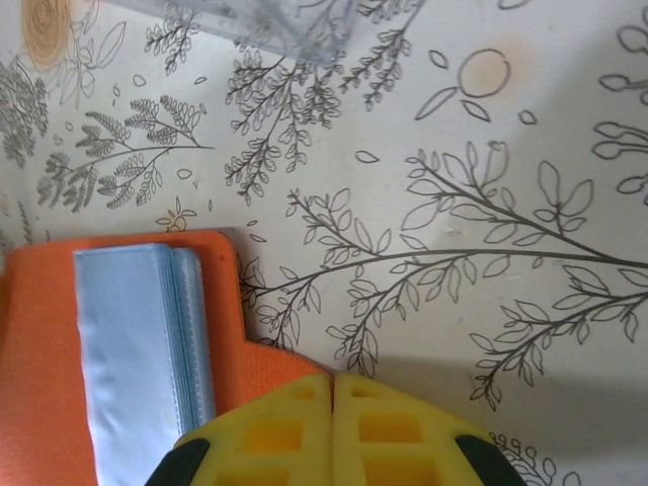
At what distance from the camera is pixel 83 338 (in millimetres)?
131

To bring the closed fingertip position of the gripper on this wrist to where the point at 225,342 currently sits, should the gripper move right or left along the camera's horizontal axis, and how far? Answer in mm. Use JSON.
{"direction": "left", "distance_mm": 29}

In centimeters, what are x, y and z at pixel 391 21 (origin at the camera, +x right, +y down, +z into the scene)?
(1.3, -4.6, 8.2)

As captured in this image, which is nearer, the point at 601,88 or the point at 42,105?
the point at 601,88

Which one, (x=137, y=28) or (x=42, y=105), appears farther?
(x=42, y=105)

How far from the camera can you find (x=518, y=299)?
74mm

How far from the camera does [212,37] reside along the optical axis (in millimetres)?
109

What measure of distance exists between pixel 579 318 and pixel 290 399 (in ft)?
0.180

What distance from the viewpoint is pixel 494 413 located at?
78 mm

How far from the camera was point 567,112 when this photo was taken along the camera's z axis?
0.067m

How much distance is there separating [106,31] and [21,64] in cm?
6.6

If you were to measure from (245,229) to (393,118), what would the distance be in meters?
0.049

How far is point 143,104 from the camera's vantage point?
127mm

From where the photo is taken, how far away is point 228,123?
4.26 inches

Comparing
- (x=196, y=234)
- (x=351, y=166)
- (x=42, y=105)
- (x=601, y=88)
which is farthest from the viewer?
(x=42, y=105)

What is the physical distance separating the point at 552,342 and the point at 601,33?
0.053m

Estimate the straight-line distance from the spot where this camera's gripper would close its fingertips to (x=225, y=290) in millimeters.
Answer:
40

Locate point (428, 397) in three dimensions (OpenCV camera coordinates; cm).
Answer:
(2.2, 3.3, 8.5)

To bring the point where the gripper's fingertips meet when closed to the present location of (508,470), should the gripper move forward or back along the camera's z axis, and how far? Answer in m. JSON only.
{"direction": "back", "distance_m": 0.038}

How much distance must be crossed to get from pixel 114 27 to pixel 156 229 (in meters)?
0.070

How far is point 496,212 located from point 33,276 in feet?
0.576

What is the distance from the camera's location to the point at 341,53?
0.088m

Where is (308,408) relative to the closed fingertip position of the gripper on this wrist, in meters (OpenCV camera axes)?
(-0.005, -0.005, -0.020)

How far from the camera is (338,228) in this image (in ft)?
0.305

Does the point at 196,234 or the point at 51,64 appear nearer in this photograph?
the point at 196,234

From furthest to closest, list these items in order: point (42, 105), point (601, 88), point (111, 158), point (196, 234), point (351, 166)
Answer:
point (42, 105) → point (111, 158) → point (196, 234) → point (351, 166) → point (601, 88)

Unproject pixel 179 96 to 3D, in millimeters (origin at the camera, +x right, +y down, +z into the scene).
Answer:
(-44, -44, 118)
